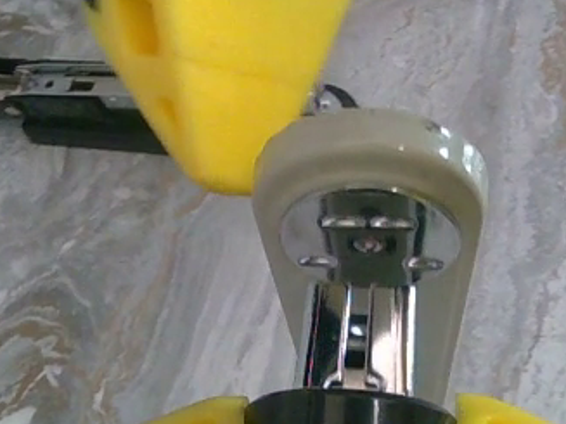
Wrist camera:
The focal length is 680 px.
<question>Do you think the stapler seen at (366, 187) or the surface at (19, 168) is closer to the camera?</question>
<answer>The stapler seen at (366, 187)</answer>
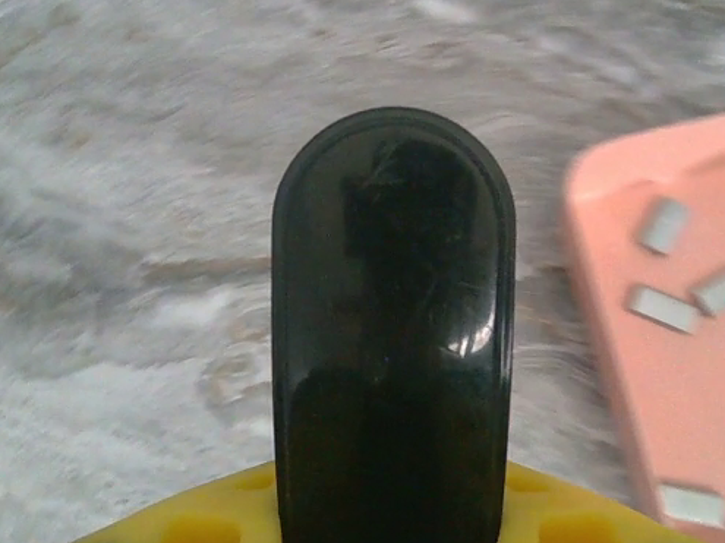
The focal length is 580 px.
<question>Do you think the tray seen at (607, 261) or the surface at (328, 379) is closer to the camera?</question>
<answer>The surface at (328, 379)</answer>
